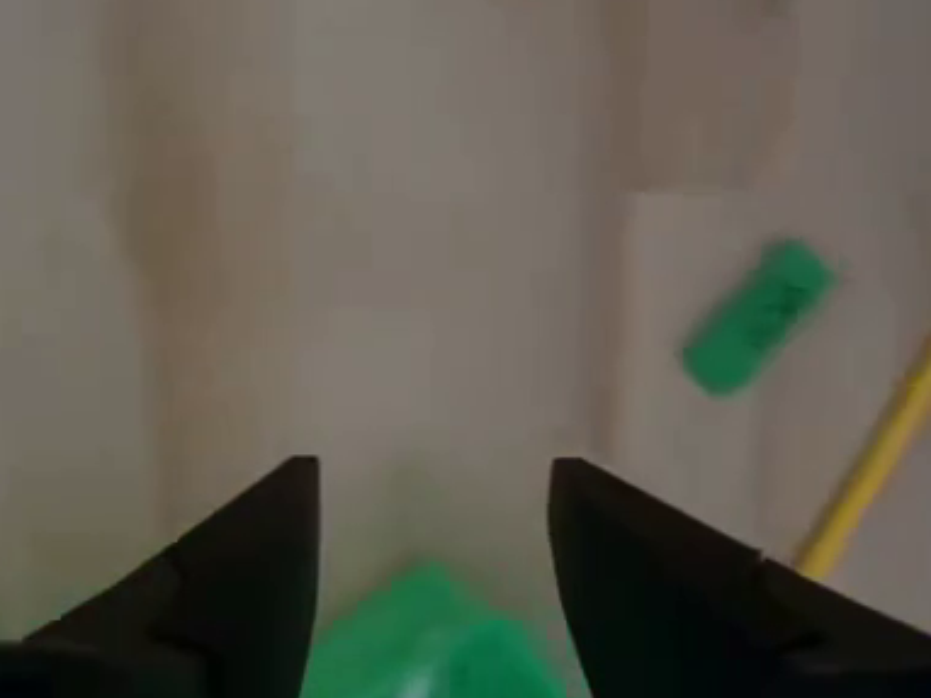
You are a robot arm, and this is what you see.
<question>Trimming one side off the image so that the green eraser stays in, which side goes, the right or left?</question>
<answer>Left.</answer>
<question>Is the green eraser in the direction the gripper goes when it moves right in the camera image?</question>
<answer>Yes.</answer>
